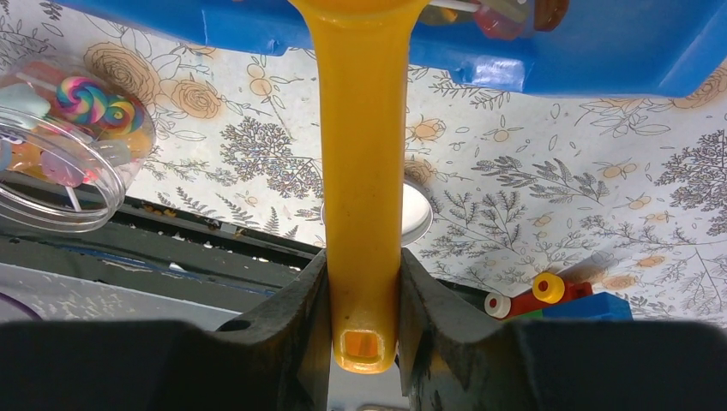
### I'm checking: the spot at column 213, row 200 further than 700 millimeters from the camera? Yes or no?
No.

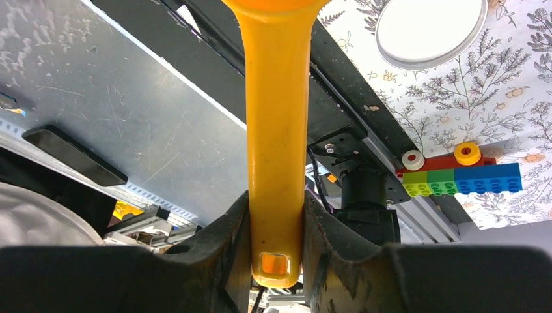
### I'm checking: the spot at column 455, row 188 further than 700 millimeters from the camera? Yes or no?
No.

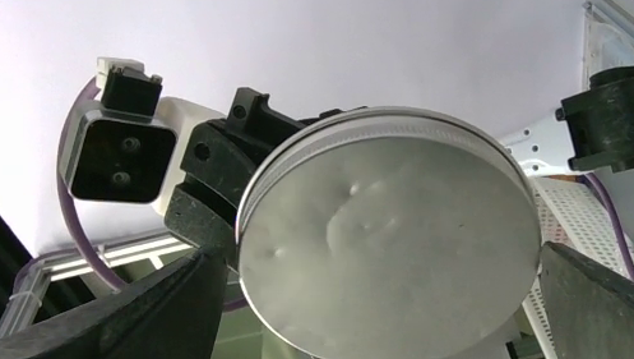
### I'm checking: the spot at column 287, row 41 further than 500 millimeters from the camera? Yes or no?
Yes.

